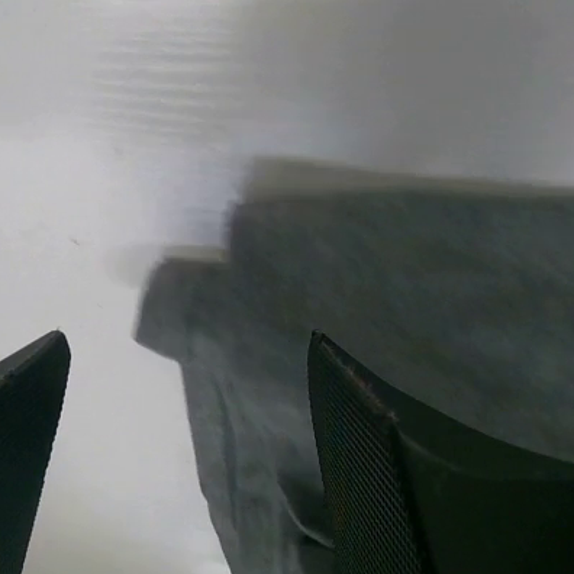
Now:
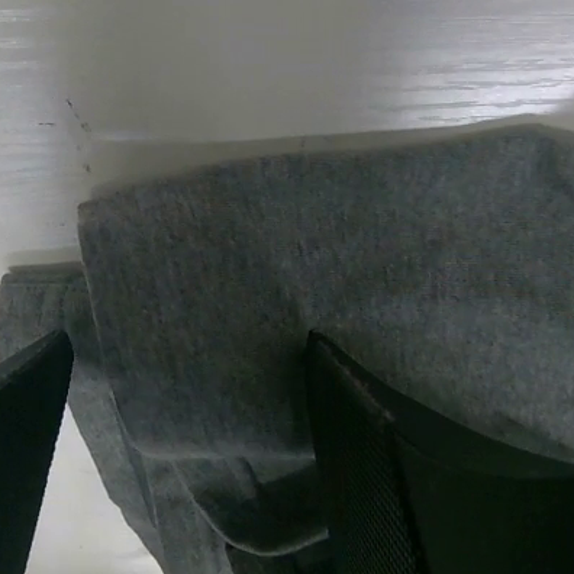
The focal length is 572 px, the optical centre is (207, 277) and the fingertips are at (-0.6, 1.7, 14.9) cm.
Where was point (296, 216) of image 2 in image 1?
[411, 244]
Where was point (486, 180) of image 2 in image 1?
out of view
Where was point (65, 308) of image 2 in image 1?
[200, 296]
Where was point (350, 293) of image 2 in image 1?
[456, 321]
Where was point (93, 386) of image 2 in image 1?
[206, 372]
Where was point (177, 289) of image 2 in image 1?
[301, 288]
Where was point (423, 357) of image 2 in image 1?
[522, 394]
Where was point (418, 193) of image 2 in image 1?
[524, 240]
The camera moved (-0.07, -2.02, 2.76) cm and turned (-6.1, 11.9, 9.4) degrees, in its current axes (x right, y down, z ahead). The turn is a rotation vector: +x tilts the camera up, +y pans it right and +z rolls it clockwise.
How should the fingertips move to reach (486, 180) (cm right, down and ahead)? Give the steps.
Same point in image 1: out of view, so can't triangulate
Estimated depth ≈ 14.1 cm
Right of the camera = (x - centre x) × depth / focal length = (486 - 207) × 14.1 / 572 = 6.9 cm
Down from the camera = (y - centre y) × depth / focal length = (180 - 277) × 14.1 / 572 = -2.4 cm
From the fingertips = (right, down, depth) - fingertips = (6.9, -2.4, 14.1) - (-0.6, 1.7, 14.9) = (7.5, -4.1, -0.8) cm
Is that point where the fingertips would close? no
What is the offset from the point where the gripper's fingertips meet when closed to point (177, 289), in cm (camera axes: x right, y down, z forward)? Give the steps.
Same point in image 1: (301, 288)
Lens distortion: small
With the camera's turn undone = (301, 288) rotated by (6.1, -11.9, -9.4) degrees = (177, 222)
Disparity in y = 222 - 289 = -67 px
Pixels from centre = 222 - 277 = -55 px
Depth = (focal length × move down - pixels from centre × move ahead) / disparity = (572 × (-2.02) - (-55) × 2.76) / (-67) = (-1155.44 - (-151.8)) / (-67) = -1003.64 / (-67) = 15.0 cm
Right of the camera = (x - centre x) × depth / focal length = (177 - 207) × 15.0 / 572 = -0.8 cm
Down from the camera = (y - centre y) × depth / focal length = (289 - 277) × 15.0 / 572 = 0.3 cm
From the fingertips = (right, down, depth) - fingertips = (-0.8, 0.3, 15.0) - (-0.6, 1.7, 14.9) = (-0.2, -1.4, 0.1) cm
Is that point where the fingertips would close? maybe
